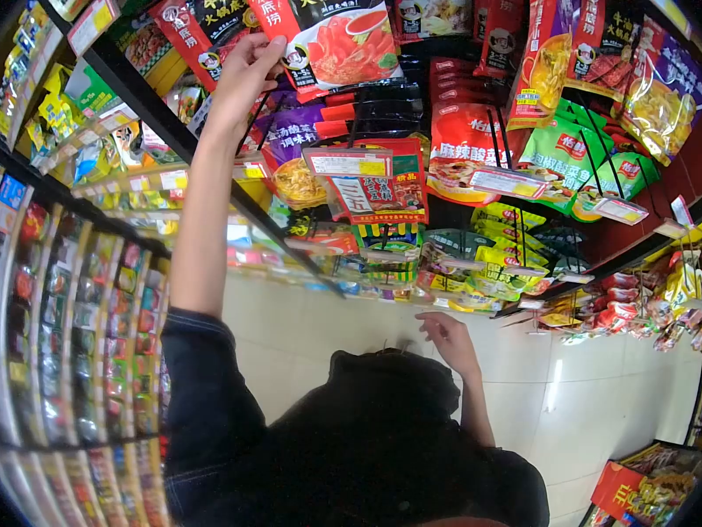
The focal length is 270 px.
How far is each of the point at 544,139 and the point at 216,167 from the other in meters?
0.525

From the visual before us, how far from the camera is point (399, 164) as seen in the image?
378mm

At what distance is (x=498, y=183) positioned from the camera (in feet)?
0.863

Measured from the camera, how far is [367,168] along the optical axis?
0.296m

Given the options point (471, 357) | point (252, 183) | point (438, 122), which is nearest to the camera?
point (438, 122)

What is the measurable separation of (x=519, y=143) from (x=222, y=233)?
1.613 feet

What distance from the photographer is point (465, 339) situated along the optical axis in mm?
446

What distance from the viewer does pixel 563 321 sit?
0.742m

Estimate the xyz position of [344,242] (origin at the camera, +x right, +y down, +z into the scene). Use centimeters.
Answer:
(-1.9, -6.3, 80.2)

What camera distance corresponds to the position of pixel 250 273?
5.279 feet

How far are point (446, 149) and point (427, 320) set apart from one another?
320 mm

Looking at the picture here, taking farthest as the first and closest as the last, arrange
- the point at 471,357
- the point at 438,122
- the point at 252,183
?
the point at 252,183 → the point at 471,357 → the point at 438,122

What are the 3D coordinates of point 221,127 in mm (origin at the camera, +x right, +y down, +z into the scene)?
(-134, -141, 230)

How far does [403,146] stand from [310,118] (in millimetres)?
204

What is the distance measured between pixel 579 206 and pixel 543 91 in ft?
1.325

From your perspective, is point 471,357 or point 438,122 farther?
point 471,357

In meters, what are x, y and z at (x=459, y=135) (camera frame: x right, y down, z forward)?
(0.184, -0.216, 0.395)

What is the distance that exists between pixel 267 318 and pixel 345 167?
1.425 m

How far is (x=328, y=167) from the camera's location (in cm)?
30.7

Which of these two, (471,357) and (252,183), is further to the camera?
(252,183)

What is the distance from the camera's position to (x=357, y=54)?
0.819 feet

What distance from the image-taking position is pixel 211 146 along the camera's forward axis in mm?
235
